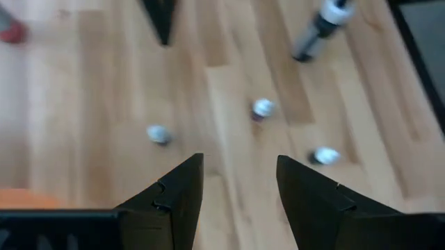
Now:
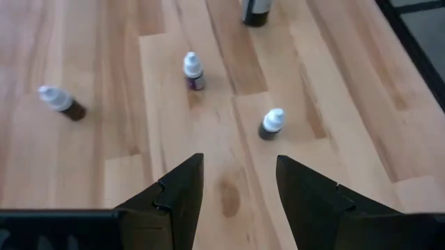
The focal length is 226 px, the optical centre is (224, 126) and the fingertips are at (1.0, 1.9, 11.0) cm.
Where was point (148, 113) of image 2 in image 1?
[221, 140]
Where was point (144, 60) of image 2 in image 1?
[212, 90]
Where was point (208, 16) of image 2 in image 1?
[262, 48]
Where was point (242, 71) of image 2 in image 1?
[293, 103]
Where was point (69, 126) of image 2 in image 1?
[157, 149]
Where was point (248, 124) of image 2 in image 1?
[300, 153]
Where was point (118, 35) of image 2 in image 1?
[187, 66]
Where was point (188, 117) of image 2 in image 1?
[253, 146]
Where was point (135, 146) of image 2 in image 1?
[215, 169]
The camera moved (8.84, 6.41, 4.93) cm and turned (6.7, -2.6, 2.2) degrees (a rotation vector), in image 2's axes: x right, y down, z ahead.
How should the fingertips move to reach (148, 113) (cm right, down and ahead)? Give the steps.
In image 1: (221, 140)
Lens distortion: small
With the camera's turn undone = (221, 140) rotated by (-6.7, 2.6, -2.2) degrees = (232, 167)
Disparity in x = 232 - 148 = 84 px
Pixels from centre = 232 - 224 = 8 px
Depth = (focal length * move right - pixels from centre * move ahead) / disparity = (226 * 8.84 - 8 * 4.93) / 84 = (1997.84 - 39.44) / 84 = 1958.4 / 84 = 23.3 cm
Right of the camera = (x - centre x) * depth / focal length = (148 - 224) * 23.3 / 226 = -7.8 cm
Down from the camera = (y - centre y) * depth / focal length = (113 - 126) * 23.3 / 226 = -1.3 cm
Offset = (right, down, depth) - fingertips = (-7.8, -1.3, 23.3) - (1.0, 1.9, 11.0) = (-8.8, -3.2, 12.3) cm
Between the fingers? no
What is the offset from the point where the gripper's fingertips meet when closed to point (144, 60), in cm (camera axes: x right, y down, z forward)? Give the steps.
In image 1: (212, 90)
Lens distortion: small
With the camera's turn undone = (212, 90) rotated by (-6.7, 2.6, -2.2) degrees = (222, 117)
Disparity in x = 222 - 144 = 78 px
Pixels from centre = 222 - 224 = -2 px
Depth = (focal length * move right - pixels from centre * move ahead) / disparity = (226 * 8.84 - (-2) * 4.93) / 78 = (1997.84 - (-9.86)) / 78 = 2007.7 / 78 = 25.7 cm
Right of the camera ≈ -9.2 cm
Down from the camera ≈ -7.7 cm
Offset = (right, down, depth) - fingertips = (-9.2, -7.7, 25.7) - (1.0, 1.9, 11.0) = (-10.2, -9.6, 14.7) cm
Between the fingers? no
